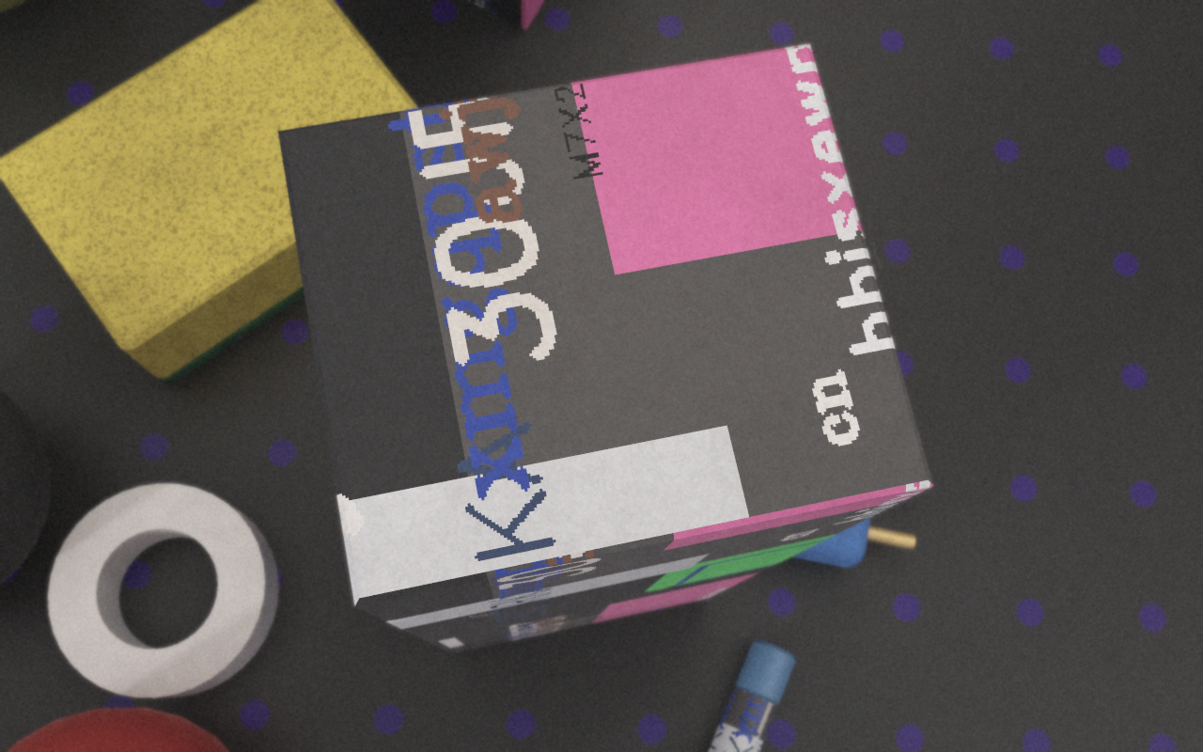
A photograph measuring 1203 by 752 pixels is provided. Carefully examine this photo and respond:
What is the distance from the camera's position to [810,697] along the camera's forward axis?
348 millimetres

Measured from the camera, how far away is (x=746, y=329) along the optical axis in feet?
0.524

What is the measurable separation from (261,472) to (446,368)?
0.708 ft

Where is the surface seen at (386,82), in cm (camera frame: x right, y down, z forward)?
(-6.1, -8.3, 34.4)

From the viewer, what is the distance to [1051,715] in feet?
1.151

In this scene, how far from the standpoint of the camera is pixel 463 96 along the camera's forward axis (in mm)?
388

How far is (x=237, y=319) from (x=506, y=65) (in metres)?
0.119

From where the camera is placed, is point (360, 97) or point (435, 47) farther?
point (435, 47)

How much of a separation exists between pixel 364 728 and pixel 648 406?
217 millimetres

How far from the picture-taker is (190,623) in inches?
13.49

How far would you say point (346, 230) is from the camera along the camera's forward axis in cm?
16.0

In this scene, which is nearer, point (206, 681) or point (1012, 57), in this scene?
point (206, 681)

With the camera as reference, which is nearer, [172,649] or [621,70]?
[172,649]

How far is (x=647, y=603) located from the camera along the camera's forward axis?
0.299 meters

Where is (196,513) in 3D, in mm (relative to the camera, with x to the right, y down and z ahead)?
(-110, 38, 332)

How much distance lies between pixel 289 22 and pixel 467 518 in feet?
0.786

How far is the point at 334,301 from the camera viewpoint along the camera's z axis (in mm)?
157
